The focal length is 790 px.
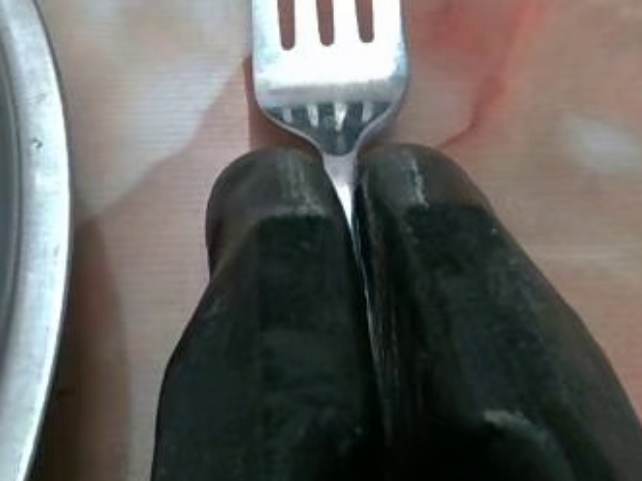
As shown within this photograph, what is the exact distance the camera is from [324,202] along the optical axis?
3.44 inches

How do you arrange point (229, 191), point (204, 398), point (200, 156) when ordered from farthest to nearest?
point (200, 156) → point (229, 191) → point (204, 398)

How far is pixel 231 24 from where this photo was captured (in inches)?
5.30

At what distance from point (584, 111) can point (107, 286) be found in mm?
83

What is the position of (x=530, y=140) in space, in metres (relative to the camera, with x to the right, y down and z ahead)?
(0.033, -0.016, 0.130)

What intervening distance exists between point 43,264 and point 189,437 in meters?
0.025

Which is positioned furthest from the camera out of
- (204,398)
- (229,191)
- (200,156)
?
(200,156)

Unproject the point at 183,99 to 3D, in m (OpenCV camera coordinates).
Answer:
(-0.023, -0.023, 0.125)

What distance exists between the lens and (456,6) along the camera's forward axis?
14.3 cm

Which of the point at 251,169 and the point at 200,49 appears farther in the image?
the point at 200,49

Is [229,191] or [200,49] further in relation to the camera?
[200,49]

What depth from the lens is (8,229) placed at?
0.080 meters

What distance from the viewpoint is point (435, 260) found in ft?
0.231

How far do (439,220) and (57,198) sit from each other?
39 mm

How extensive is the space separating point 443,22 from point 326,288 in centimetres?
8.5

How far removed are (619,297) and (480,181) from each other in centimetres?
2.6

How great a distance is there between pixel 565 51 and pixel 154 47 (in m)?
0.072

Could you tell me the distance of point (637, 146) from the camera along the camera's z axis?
0.131m

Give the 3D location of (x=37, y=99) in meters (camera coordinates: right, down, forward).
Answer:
(-0.033, -0.016, 0.087)

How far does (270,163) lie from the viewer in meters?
0.098

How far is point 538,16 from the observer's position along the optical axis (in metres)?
0.144

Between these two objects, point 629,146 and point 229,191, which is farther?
point 629,146

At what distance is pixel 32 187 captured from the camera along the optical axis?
0.082 meters
